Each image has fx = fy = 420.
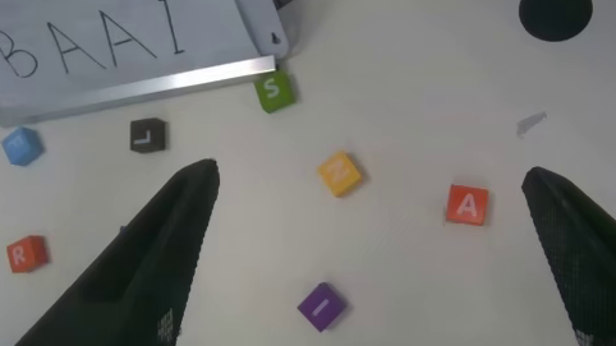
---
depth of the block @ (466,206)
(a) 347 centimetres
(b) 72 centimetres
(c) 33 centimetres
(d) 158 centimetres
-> (c) 33 centimetres
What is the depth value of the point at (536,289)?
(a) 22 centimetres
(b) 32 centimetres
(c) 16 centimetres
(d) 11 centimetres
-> (b) 32 centimetres
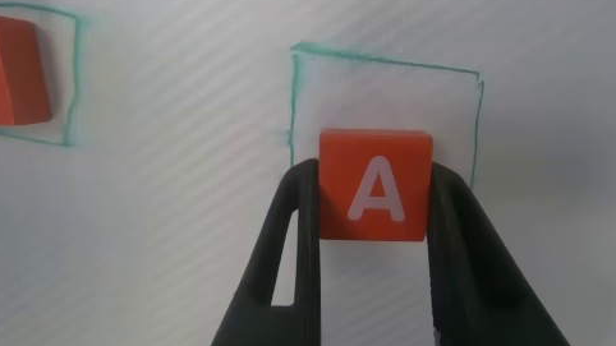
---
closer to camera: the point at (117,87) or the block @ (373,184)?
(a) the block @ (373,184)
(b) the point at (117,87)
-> (a) the block @ (373,184)
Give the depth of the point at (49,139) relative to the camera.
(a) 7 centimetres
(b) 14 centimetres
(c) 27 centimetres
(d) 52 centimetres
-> (b) 14 centimetres
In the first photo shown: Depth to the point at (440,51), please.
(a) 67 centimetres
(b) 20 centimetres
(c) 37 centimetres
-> (c) 37 centimetres
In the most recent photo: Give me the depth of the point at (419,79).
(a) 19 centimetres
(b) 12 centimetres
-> (b) 12 centimetres
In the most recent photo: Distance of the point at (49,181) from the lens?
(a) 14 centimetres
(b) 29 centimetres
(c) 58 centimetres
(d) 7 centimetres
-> (a) 14 centimetres
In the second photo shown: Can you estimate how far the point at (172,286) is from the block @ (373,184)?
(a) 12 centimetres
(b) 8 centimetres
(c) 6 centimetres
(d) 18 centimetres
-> (b) 8 centimetres
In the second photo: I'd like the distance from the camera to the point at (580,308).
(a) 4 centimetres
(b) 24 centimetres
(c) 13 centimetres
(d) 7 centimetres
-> (c) 13 centimetres
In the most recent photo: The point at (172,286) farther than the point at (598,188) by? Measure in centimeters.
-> 2 centimetres.
